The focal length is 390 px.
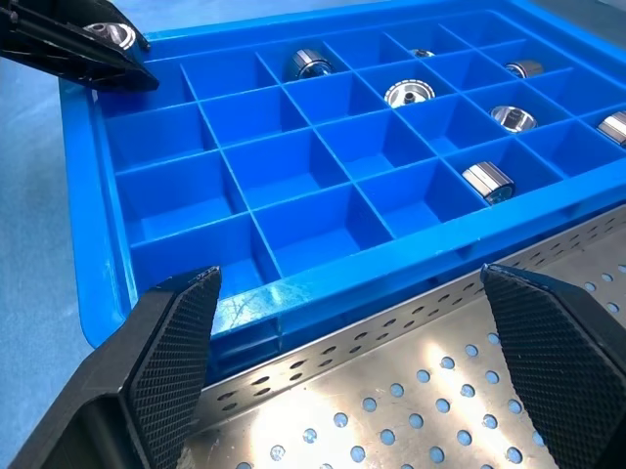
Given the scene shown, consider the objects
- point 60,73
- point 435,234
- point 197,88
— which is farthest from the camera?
point 197,88

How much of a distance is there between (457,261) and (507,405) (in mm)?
73

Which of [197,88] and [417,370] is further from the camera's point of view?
[197,88]

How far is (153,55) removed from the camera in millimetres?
256

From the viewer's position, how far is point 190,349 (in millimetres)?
79

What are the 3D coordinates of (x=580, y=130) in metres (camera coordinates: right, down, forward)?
(0.170, -0.065, 0.237)

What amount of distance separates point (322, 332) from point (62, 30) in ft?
0.60

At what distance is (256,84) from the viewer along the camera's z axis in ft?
0.97

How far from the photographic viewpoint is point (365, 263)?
14.9 cm

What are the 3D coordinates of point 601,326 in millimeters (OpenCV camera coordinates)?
(51, 16, 67)

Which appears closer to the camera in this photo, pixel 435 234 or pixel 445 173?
pixel 435 234

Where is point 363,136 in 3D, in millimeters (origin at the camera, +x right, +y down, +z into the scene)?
(36, -65, 252)

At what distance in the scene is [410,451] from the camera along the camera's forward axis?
165mm

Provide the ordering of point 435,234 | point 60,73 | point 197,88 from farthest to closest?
point 197,88, point 60,73, point 435,234

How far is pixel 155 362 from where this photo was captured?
0.209 ft

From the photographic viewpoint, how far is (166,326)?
6.9cm

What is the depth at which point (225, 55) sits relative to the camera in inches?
10.75

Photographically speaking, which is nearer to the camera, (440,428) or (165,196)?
(440,428)

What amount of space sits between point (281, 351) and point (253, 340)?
0.02m

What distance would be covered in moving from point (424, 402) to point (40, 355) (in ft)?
0.62

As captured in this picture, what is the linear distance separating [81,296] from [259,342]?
6.4 cm

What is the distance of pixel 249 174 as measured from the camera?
0.23 m

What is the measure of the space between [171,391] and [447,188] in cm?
19.2
